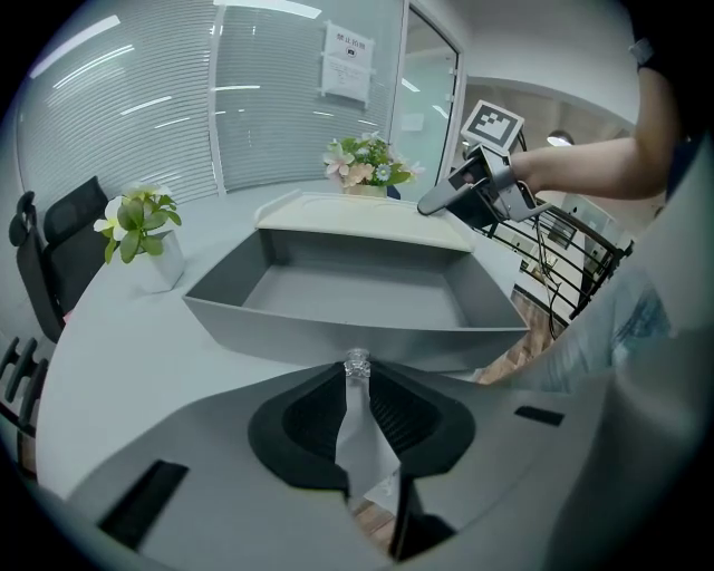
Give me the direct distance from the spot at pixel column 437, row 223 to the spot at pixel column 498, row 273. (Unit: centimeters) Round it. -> 17 cm
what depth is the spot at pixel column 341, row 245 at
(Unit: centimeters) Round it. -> 20 cm
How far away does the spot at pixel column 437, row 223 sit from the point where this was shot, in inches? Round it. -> 8 in
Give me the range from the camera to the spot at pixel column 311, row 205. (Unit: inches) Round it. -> 9 in
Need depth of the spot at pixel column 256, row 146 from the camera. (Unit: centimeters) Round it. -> 60 cm
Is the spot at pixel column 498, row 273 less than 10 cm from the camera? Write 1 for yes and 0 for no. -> 0
